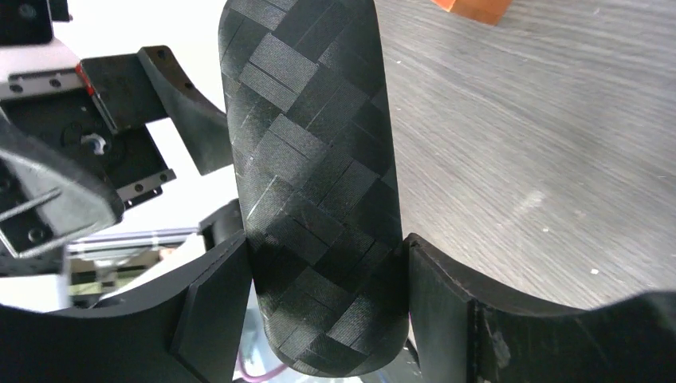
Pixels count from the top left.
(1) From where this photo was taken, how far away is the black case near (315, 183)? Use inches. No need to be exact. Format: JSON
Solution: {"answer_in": 5}
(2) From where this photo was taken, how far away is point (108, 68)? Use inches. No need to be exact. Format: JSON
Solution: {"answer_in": 9}
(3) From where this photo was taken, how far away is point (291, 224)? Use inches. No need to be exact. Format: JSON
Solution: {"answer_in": 5}
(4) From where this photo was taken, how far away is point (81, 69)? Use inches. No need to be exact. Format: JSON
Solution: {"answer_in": 9}
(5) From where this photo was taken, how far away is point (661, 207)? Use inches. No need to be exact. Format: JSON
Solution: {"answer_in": 7}
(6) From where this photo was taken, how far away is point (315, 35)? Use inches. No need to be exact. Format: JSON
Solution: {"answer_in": 5}
